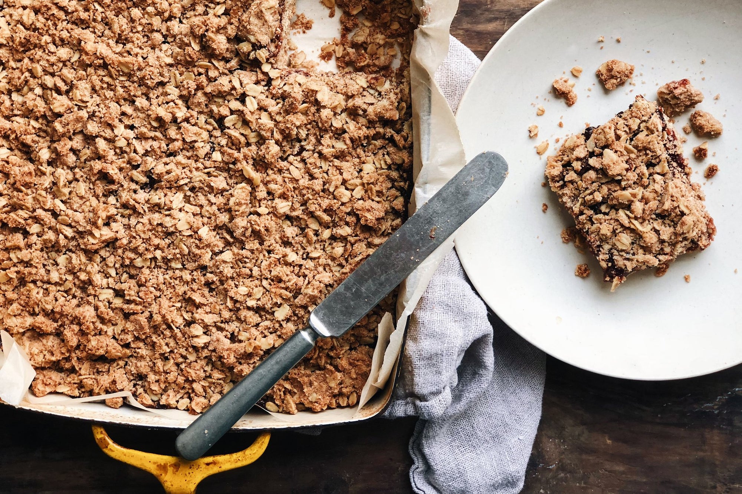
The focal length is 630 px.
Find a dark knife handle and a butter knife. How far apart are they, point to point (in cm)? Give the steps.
Dark knife handle: pixel (243, 396), depth ≈ 32.5 cm
Butter knife: pixel (355, 294), depth ≈ 33.7 cm
Gap in the image plane ≈ 7.7 cm
Depth gap = 33.7 − 32.5 = 1.2 cm
Straight-line distance = √(gap in the image plane² + depth gap²) = √(7.7² + 1.2²) = 7.8 cm
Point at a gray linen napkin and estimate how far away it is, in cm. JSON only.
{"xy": [467, 371], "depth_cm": 39.6}
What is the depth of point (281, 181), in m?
0.363
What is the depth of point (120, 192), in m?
0.359
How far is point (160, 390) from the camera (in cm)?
35.8
